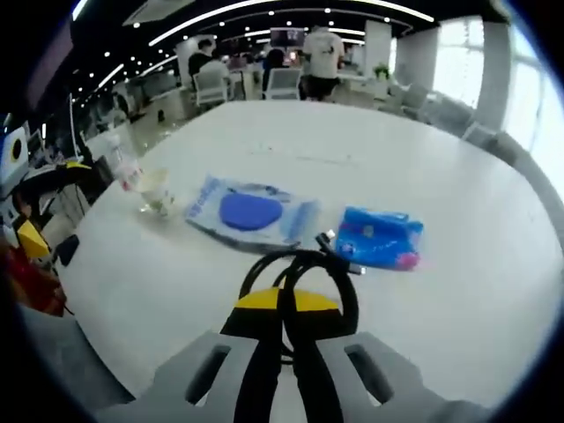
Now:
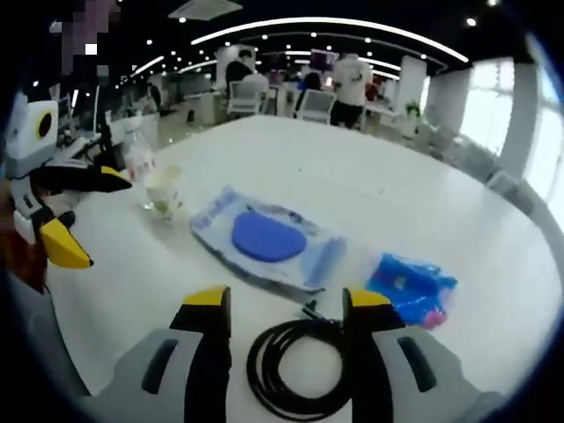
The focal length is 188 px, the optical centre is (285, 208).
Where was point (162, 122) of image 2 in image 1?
[134, 128]
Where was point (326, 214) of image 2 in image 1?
[298, 183]
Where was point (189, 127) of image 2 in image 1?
[162, 127]
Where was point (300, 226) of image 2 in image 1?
[276, 196]
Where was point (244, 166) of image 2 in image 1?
[221, 155]
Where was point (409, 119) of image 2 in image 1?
[379, 81]
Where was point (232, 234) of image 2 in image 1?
[220, 214]
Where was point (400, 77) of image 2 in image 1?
[365, 42]
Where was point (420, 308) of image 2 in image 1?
[392, 252]
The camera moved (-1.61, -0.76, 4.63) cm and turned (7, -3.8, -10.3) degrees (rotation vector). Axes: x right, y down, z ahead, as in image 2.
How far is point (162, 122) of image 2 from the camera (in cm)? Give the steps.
Same point in image 1: (134, 128)
Lens distortion: too large to triangulate
Depth by eye ≈ 393.4 cm
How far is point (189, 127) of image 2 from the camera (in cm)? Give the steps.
Same point in image 1: (162, 127)
Lens distortion: too large to triangulate
Depth by eye ≈ 372.1 cm
